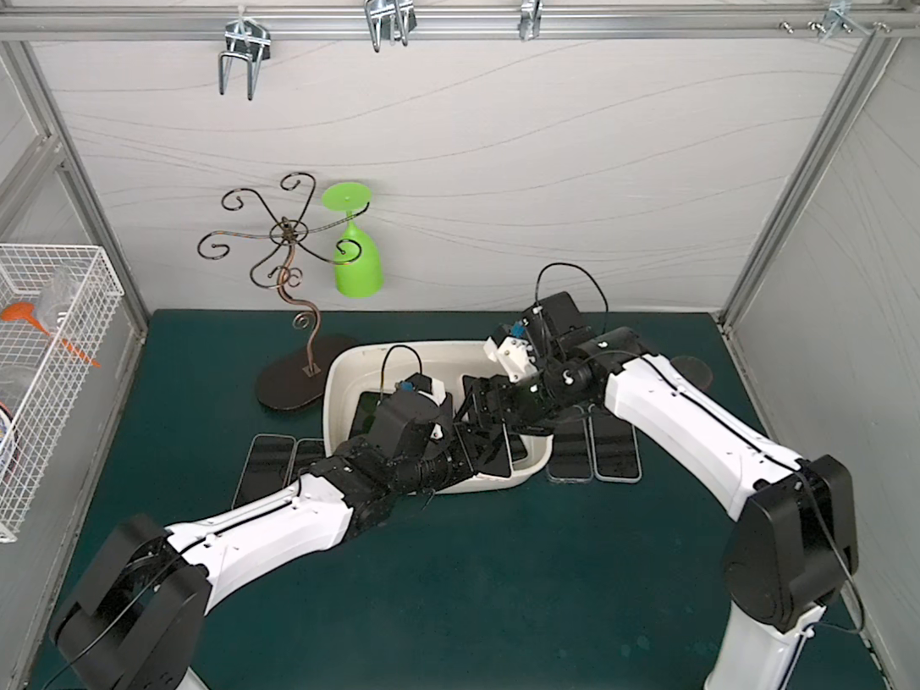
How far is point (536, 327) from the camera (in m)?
0.73
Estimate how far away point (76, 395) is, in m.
0.71
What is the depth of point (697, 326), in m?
1.23
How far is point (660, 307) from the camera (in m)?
1.24
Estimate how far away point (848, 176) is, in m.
0.95
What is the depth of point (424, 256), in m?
1.15
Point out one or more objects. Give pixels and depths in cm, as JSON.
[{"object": "phone in white case", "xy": [574, 464], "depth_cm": 101.3}, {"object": "metal clip hook", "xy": [391, 13], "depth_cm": 78.3}, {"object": "metal double hook", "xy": [243, 36], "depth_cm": 79.9}, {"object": "green plastic goblet", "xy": [359, 267], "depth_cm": 101.2}, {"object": "metal bracket hook", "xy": [840, 6], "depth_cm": 78.1}, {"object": "small metal hook", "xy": [528, 21], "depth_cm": 79.7}]
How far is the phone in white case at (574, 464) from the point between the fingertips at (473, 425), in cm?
23.8
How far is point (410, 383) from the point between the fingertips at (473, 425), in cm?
13.2
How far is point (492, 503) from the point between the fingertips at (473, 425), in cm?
17.9
